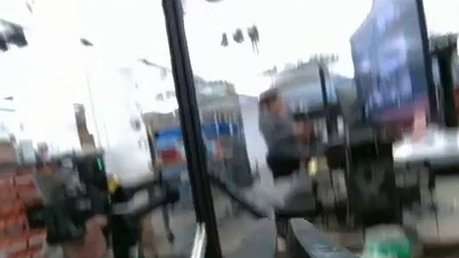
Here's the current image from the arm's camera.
[INFO] the green can at (387, 255) in-plane gripper correction: 17 centimeters to the right, 21 centimeters down.
[INFO] fingers to the green can at (387, 255) forward along the tool axis: 32 centimeters.
